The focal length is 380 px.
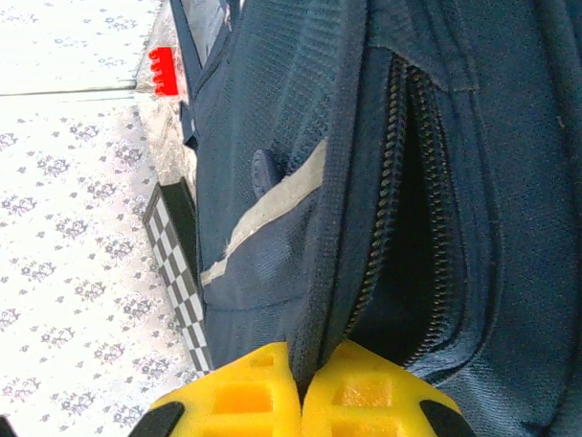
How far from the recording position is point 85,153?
701 mm

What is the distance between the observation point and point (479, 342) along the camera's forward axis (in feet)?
0.283

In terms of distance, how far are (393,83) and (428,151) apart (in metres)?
0.016

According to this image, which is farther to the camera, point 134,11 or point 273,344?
point 134,11

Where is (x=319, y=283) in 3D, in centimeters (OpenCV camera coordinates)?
(0.5, 1.3, 7.3)

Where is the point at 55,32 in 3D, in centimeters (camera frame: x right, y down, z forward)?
(-34.0, -27.0, 54.1)

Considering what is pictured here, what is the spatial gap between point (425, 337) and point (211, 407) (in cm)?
5.2

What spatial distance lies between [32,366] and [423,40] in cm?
74.4

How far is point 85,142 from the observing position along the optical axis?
2.309ft

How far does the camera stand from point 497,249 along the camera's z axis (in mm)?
84

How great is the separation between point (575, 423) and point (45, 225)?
2.451 ft

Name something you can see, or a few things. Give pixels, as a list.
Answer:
- large navy fabric backpack (278, 103)

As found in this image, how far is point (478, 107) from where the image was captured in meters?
0.081

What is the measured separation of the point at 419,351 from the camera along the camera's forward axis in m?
0.090

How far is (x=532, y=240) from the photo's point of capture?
8.6 centimetres

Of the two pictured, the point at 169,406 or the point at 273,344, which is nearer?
the point at 169,406

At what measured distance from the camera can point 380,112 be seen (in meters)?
0.070

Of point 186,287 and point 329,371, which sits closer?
point 329,371
